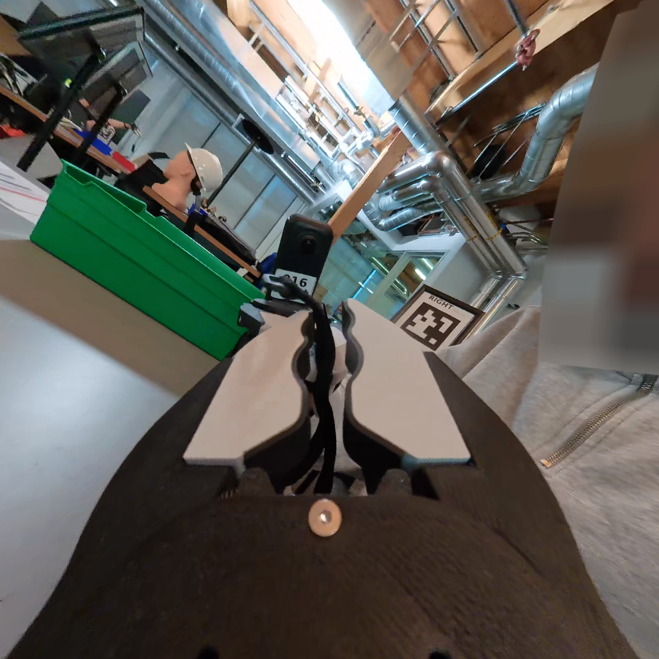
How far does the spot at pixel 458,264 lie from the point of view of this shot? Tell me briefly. About 327.3cm from the camera.
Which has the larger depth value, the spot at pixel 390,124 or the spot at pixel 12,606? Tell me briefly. The farther one is the spot at pixel 390,124.
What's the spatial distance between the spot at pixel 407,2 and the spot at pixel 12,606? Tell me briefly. Looks like 381.5cm.
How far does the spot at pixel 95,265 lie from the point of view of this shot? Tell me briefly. Close to 34.4cm.
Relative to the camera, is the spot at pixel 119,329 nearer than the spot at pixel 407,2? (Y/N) Y
